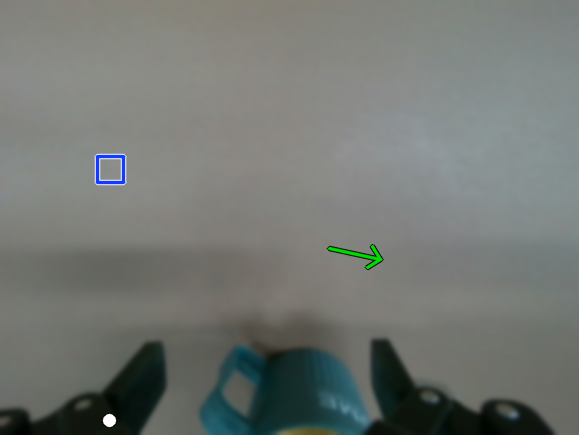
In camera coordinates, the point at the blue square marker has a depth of 9.8 inches.
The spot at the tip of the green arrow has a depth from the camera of 9.8 inches.
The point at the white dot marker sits 3.6 inches from the camera.
